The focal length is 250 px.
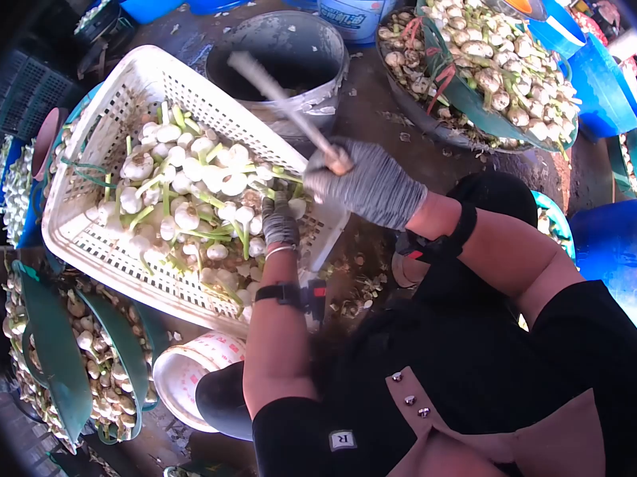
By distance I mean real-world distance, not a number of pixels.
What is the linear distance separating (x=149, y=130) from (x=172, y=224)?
0.228m

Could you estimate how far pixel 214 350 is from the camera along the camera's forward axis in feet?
1.815

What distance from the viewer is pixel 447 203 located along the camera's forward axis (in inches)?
9.37

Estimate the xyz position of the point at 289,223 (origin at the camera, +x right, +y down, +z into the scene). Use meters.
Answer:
(-0.062, -0.031, 0.513)

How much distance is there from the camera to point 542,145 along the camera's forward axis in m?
0.335

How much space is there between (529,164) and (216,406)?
119.7 centimetres

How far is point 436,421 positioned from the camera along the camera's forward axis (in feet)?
0.469

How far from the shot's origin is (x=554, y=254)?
20.9 centimetres

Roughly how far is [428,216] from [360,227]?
441 mm

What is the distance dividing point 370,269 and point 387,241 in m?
0.095

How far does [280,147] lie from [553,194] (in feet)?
3.516

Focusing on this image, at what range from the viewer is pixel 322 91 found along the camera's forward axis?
0.378 m

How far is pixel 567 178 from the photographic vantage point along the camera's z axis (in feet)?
2.024

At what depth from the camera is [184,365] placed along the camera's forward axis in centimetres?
46.3

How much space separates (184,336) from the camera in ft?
2.337

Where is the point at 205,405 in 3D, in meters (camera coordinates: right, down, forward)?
(-0.191, 0.269, 0.301)

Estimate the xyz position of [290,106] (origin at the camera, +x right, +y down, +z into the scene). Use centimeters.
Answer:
(-5.0, -22.9, 38.1)
